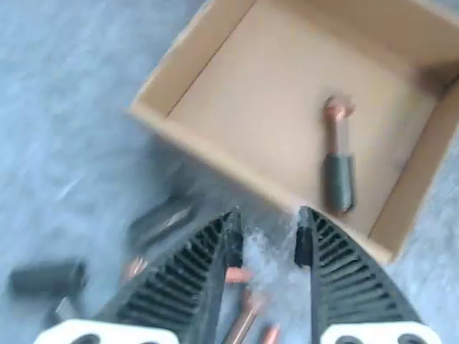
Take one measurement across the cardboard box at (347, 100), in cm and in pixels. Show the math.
Actual span ≈ 15.7 cm
Endpoints: (196, 15), (444, 154)
Apparent span = √((444 − 196)² + (154 − 15)²) = 284 px
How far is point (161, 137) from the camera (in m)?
0.237
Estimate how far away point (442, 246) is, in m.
0.234
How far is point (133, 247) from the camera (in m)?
0.218
